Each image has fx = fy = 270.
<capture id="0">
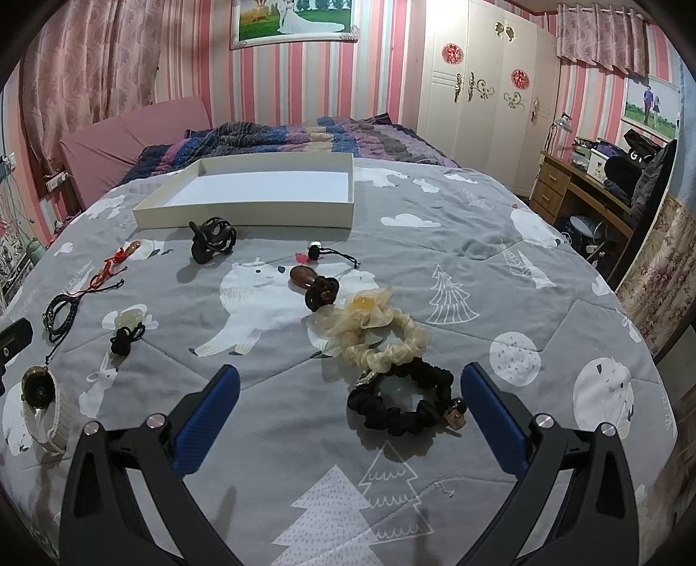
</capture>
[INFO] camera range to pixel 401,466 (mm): 131
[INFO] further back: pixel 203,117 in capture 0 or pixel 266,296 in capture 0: pixel 203,117 in capture 0
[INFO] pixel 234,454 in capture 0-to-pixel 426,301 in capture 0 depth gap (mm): 109
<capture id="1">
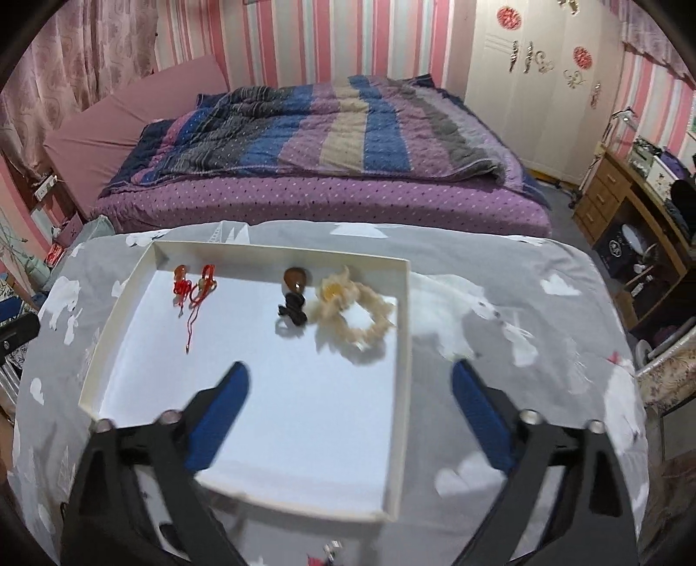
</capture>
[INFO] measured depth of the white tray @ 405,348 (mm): 224
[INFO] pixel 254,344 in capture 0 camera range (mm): 193
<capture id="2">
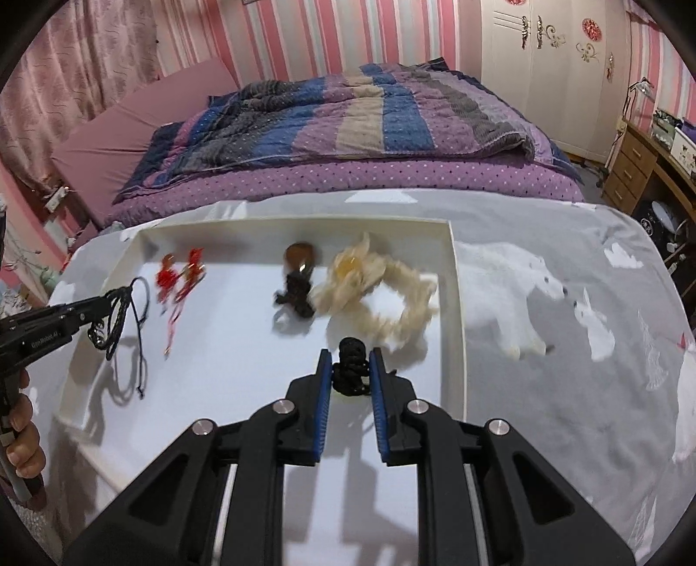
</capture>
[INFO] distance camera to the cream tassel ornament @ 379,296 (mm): 193
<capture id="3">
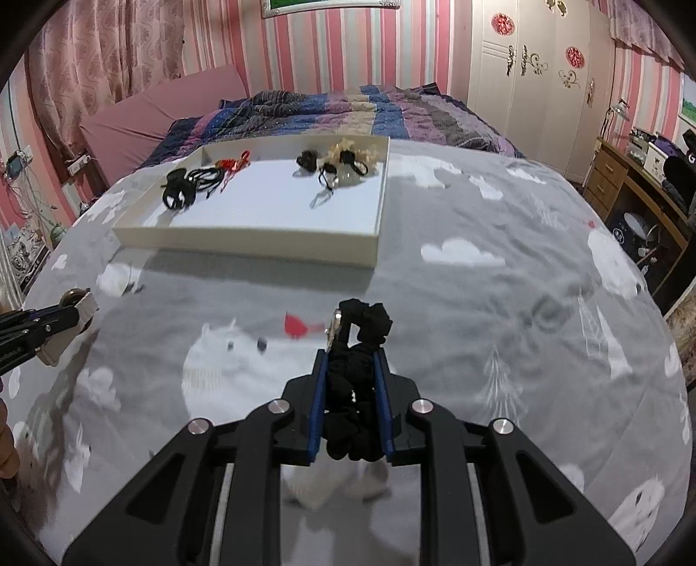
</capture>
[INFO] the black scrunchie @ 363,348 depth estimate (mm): 118
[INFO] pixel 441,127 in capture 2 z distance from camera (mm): 788
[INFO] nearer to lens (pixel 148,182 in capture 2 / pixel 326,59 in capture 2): pixel 148,182 in capture 2
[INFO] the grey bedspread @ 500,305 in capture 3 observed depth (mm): 190
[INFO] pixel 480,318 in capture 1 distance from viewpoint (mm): 261
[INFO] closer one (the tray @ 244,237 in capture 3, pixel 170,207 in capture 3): tray @ 244,237 in capture 3
